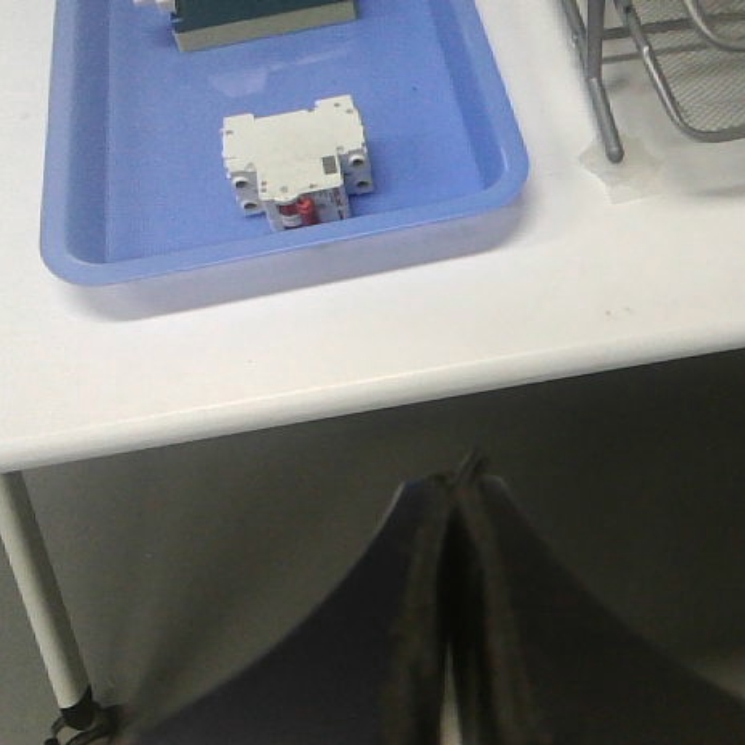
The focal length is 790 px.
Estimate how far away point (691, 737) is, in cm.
5.7
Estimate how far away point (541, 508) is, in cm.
112.5
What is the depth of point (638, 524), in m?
1.105
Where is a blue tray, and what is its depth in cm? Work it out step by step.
Location: (137, 196)
Endpoints: (47, 142), (521, 142)
Size in pixels = 521 - 47 = 474 px
True size ~ 26.5 cm
Distance from the camera = focal length * true size / size in pixels = 790 * 26.5 / 474 = 44.2 cm
